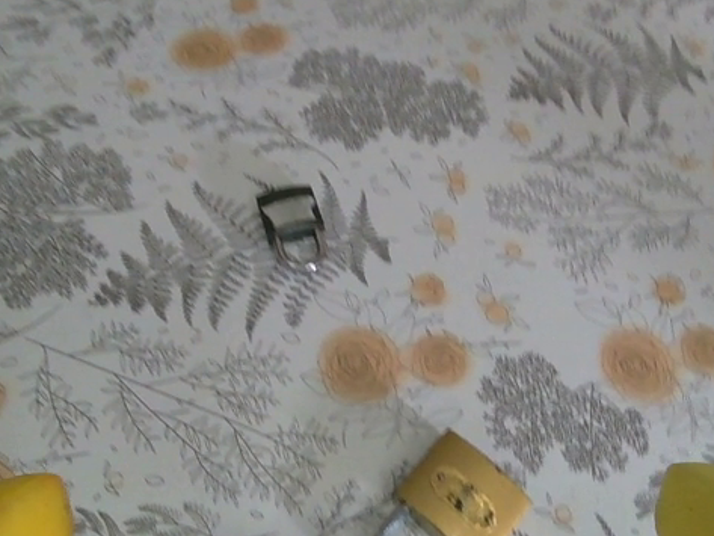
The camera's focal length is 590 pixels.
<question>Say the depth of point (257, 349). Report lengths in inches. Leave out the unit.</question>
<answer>11.4</answer>
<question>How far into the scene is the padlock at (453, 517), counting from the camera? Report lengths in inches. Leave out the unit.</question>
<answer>9.5</answer>
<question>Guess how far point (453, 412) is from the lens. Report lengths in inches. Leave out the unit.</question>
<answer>11.2</answer>
